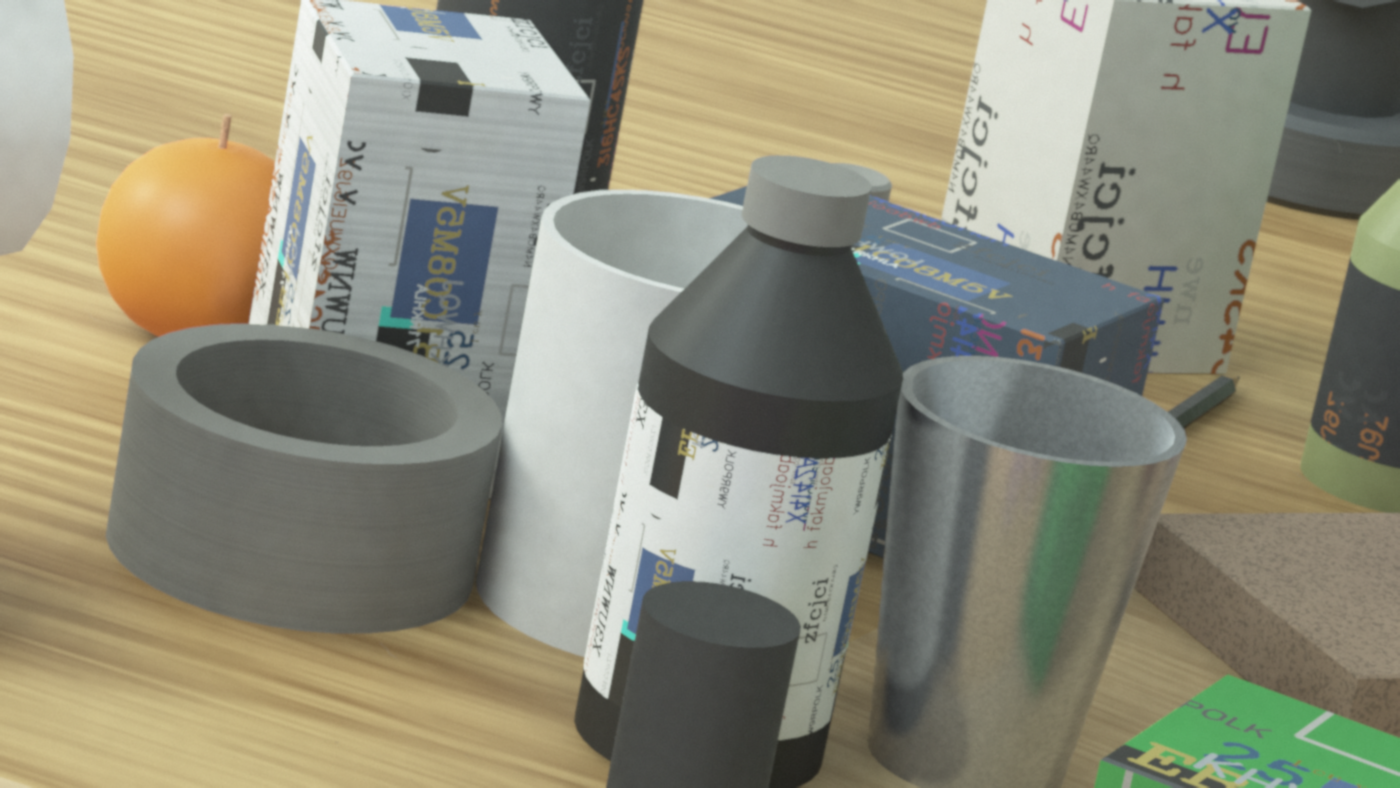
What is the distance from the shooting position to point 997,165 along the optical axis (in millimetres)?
1580

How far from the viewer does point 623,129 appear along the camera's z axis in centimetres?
173.7

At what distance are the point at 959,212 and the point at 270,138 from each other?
0.24 m

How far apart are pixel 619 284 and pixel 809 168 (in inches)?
3.09

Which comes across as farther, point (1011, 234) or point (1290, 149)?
point (1290, 149)

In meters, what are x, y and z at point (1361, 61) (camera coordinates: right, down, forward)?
(0.247, -0.124, 1.798)

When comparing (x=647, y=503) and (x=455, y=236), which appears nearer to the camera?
(x=647, y=503)

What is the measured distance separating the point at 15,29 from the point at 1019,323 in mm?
320

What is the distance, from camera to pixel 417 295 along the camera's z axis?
1335mm

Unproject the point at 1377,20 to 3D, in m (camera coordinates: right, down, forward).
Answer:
(0.252, -0.139, 1.793)

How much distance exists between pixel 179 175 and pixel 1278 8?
0.37m

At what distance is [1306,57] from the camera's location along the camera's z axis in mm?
1801

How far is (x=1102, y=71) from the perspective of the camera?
1.53 metres

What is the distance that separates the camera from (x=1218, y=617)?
1.35 meters

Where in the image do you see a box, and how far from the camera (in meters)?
(417, 182), 1.323 meters

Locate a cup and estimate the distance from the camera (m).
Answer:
[1008, 564], 1.193 m

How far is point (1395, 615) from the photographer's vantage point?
1335 mm

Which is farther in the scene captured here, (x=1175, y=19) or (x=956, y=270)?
(x=1175, y=19)

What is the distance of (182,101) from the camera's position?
167.0 centimetres
